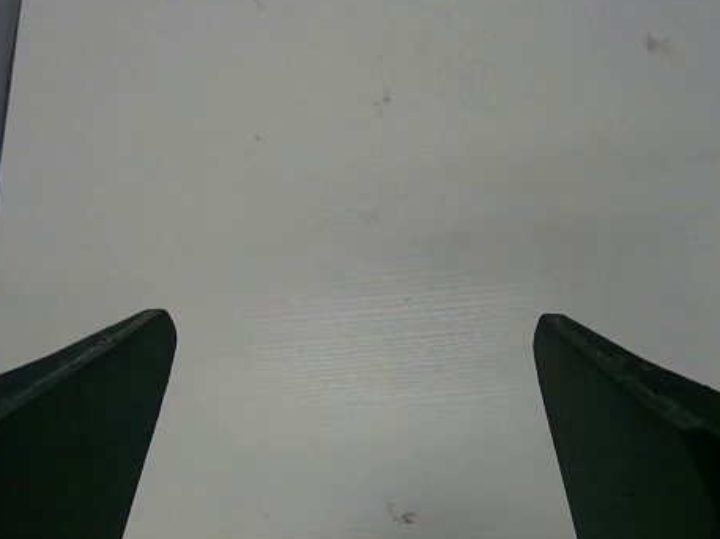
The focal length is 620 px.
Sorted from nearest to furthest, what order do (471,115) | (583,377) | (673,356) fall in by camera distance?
(583,377), (673,356), (471,115)

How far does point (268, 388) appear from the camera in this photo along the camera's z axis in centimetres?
39.3

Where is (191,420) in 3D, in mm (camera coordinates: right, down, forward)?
(-106, 95, 393)

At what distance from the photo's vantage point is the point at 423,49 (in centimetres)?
44.0

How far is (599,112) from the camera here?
16.22 inches

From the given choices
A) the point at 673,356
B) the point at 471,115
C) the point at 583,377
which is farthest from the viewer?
the point at 471,115

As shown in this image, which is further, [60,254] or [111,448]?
[60,254]

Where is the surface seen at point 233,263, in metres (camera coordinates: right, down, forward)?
(-0.084, -0.004, 0.416)

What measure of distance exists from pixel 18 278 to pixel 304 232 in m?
0.20

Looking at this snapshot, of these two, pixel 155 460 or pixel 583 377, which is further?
pixel 155 460

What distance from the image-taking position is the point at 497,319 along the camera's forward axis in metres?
0.39

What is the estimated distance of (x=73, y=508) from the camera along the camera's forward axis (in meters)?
0.10

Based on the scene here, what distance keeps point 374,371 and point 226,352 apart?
9.7 centimetres

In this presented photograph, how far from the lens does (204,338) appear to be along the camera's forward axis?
0.41 metres

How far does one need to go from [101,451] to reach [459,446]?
0.29 metres

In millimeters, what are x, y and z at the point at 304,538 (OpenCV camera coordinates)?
(-32, 159, 368)

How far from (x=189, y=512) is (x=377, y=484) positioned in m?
0.12

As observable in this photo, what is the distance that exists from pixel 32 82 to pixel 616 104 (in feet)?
1.42

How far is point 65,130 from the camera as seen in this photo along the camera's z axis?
1.505 feet

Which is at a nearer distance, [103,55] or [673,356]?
[673,356]

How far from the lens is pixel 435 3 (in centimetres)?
44.9

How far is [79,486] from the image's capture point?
106mm

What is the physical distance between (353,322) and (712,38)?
1.043 feet
